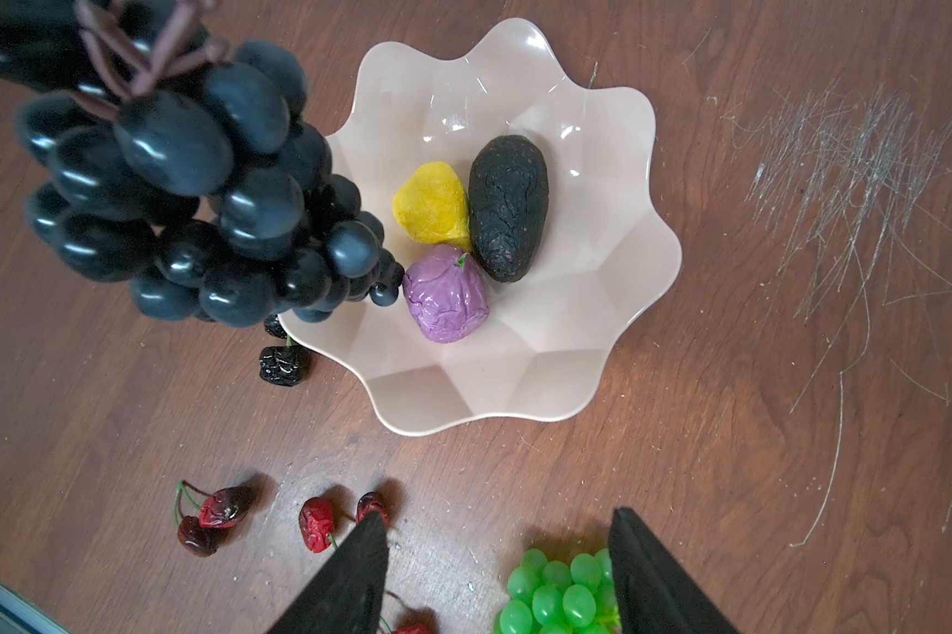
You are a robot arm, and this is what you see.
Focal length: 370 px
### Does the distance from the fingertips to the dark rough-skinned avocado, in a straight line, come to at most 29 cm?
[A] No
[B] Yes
[B] Yes

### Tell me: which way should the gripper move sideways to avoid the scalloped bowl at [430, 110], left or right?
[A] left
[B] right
[B] right

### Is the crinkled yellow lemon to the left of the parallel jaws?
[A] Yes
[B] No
[A] Yes

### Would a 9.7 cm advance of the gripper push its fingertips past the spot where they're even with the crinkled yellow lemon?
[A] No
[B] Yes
[A] No

